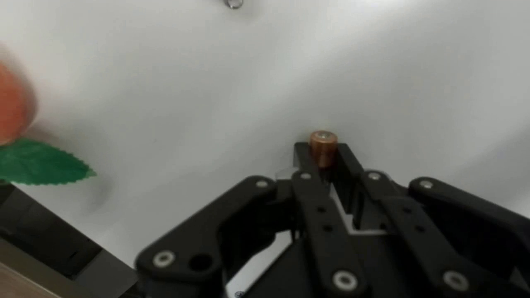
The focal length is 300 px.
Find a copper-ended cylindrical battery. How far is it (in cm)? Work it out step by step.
Pixel: (323, 150)
Opposite edges: (321, 168), (324, 130)
Size in the image = sqrt((324 - 321)**2 + (168 - 130)**2) = 38 px
Physical size ~ 1.9 cm
Distance = focal length * physical size / size in the image = 300 * 1.9 / 38 = 15.0 cm
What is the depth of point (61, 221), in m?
0.83
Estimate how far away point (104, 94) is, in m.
0.15
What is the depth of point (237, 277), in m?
0.21
